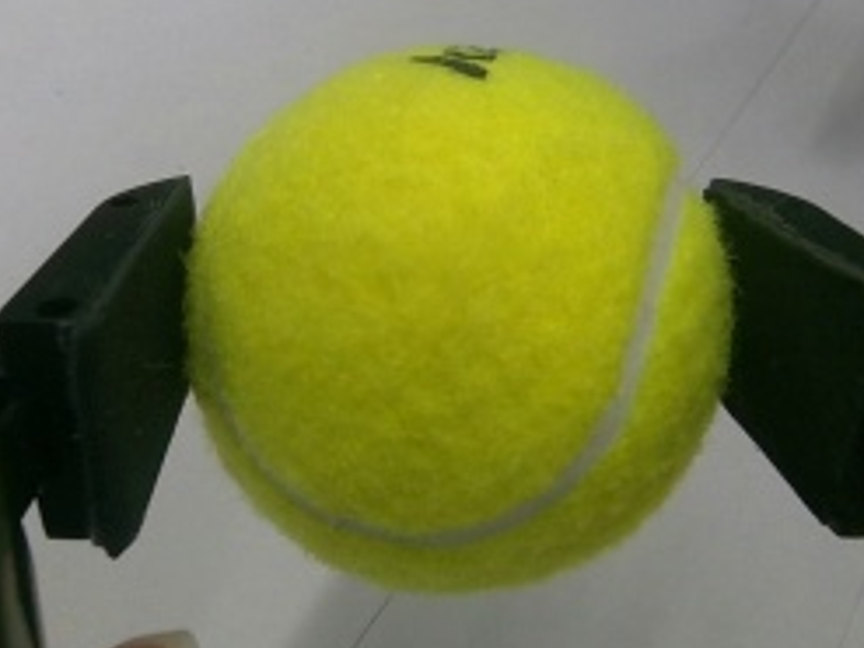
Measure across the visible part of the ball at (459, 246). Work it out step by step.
Actual size ≈ 5.1 cm
Edge pixels: (459, 50), (459, 590)
Size in pixels = 590 - 50 = 540 px
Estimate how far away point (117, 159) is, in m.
0.245
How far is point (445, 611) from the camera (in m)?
0.179
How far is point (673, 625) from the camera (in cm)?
18.2
